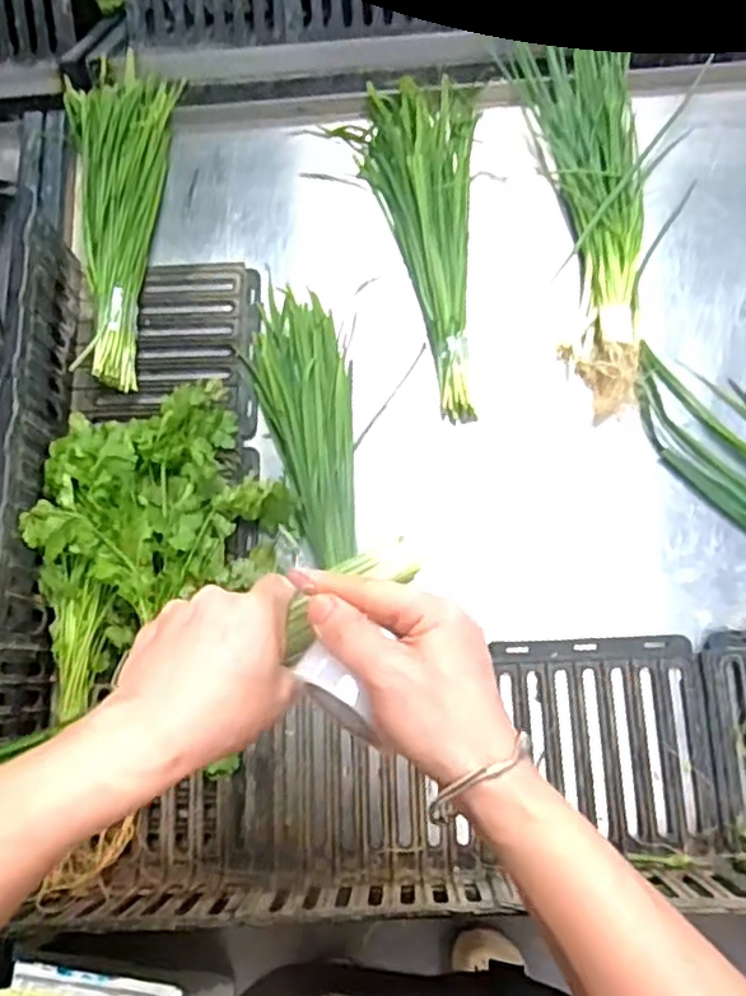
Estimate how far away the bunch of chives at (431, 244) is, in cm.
70.8
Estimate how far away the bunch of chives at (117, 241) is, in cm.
72.0
